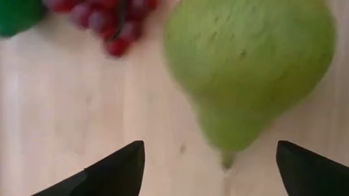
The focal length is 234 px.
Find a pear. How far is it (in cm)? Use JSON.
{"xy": [248, 61], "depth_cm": 8.9}
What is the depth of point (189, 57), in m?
0.098
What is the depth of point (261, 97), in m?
0.095
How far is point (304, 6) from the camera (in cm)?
8.8
